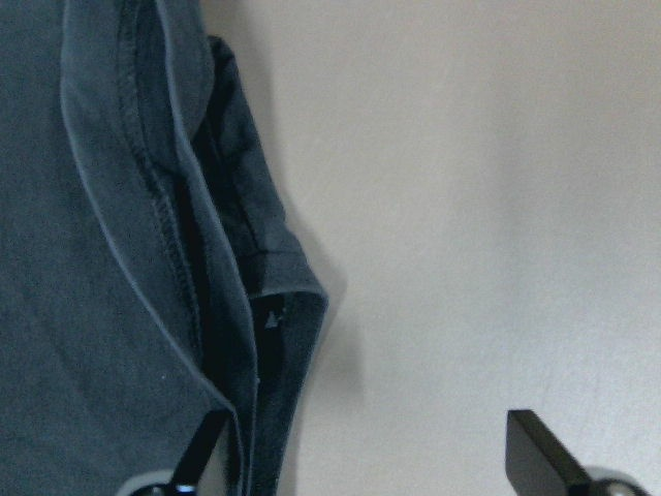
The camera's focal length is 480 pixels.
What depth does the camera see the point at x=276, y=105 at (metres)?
0.210 metres
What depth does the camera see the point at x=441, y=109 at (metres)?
0.218 metres
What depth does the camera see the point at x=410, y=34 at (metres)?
0.224 metres
